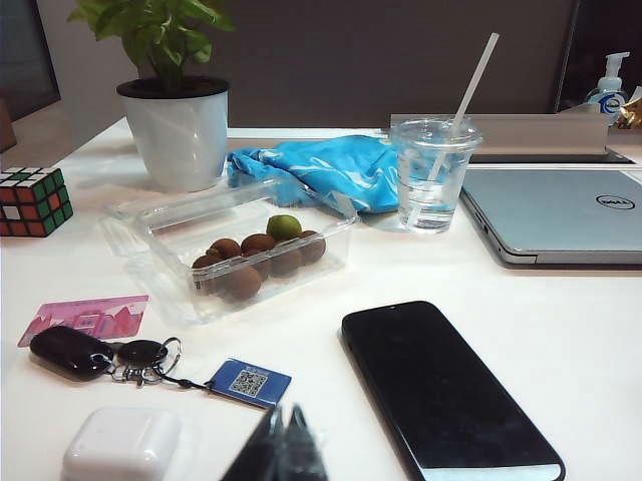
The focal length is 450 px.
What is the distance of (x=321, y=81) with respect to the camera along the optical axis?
0.78 m

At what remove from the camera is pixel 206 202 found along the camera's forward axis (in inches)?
19.34

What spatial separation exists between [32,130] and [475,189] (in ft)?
11.39

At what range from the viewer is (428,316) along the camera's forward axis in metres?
0.36

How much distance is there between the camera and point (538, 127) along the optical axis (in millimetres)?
771

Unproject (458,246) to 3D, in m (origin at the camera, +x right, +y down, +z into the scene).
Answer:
(0.137, 0.004, 0.482)

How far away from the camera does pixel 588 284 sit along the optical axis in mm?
422

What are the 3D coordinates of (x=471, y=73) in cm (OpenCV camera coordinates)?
(23.9, -28.3, 76.8)

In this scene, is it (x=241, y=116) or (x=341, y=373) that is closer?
(x=341, y=373)

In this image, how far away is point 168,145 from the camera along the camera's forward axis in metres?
0.55

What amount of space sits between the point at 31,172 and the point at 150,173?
0.447ft

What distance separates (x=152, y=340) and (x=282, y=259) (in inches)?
4.61

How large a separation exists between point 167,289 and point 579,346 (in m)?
0.34

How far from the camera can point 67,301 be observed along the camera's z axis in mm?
391

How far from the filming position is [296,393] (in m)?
0.30

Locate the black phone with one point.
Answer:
[441,391]

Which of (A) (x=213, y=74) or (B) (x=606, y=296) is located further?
(A) (x=213, y=74)

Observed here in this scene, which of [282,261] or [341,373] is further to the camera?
[282,261]
